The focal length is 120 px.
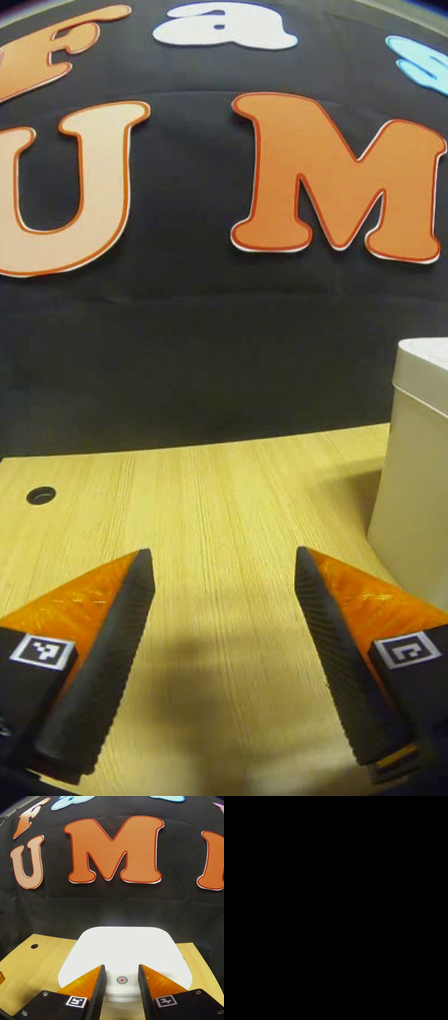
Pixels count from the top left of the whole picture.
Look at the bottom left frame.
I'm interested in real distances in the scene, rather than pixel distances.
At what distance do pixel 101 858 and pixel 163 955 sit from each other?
14.65 inches

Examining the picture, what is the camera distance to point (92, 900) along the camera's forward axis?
18.80 inches

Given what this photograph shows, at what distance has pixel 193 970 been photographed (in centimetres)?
37.5

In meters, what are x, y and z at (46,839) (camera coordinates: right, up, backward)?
(-0.277, 0.327, -0.355)

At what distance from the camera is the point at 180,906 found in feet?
1.409

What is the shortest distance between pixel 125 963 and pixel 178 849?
41.5 cm

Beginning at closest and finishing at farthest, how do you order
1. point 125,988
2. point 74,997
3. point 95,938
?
point 74,997
point 125,988
point 95,938

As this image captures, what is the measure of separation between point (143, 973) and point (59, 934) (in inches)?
25.69

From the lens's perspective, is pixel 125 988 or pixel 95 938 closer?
pixel 125 988

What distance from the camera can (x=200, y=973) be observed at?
0.340 meters

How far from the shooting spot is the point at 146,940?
22.6 centimetres

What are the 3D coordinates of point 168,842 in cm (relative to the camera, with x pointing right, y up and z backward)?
(18.3, 25.4, -31.0)

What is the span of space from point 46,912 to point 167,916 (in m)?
0.603

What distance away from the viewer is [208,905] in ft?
1.285

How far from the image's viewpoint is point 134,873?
38.8 cm

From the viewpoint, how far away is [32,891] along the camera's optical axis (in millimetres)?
515

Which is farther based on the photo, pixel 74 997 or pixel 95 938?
pixel 95 938
